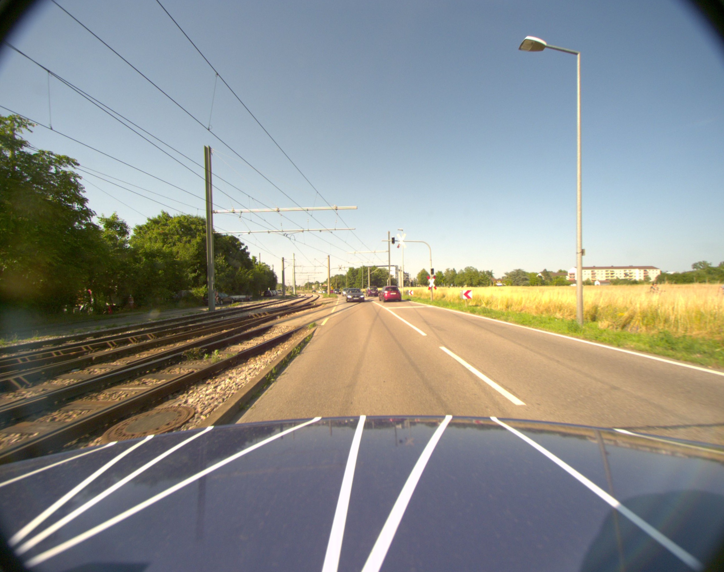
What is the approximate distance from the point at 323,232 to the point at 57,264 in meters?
14.5

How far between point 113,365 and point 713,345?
521 inches

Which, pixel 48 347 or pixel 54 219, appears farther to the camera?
pixel 54 219

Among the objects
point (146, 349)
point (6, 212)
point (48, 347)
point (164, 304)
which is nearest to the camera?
point (146, 349)

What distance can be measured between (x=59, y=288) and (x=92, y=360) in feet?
38.1

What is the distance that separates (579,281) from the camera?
7.56m

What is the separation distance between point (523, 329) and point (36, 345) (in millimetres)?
16579

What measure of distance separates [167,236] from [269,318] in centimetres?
3013

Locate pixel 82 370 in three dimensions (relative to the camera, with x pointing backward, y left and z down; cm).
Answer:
(-567, 626, 181)

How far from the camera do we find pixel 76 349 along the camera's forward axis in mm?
7355

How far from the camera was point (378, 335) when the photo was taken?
857cm

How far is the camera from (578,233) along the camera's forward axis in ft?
24.9

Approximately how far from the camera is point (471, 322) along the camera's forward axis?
34.4ft

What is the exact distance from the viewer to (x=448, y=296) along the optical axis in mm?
21010

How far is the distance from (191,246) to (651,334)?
132 feet

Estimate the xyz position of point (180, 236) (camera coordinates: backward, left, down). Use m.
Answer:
(-37.84, 27.24, -7.85)

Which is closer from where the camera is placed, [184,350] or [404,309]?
[184,350]

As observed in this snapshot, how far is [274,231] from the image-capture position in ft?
61.2

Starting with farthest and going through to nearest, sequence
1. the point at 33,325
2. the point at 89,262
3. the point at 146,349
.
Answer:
the point at 89,262 > the point at 33,325 > the point at 146,349

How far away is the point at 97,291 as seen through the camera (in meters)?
20.8

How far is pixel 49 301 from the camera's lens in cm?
1423

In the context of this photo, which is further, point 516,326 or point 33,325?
point 33,325

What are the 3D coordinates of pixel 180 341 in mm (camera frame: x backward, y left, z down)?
(-8421, 6067, 1742)
